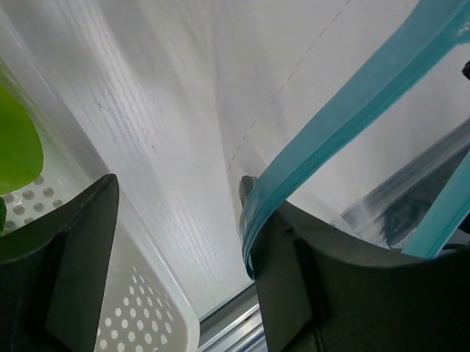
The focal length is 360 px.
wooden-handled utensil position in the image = Wooden-handled utensil not visible.
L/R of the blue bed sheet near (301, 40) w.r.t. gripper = Not visible.
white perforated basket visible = Y.
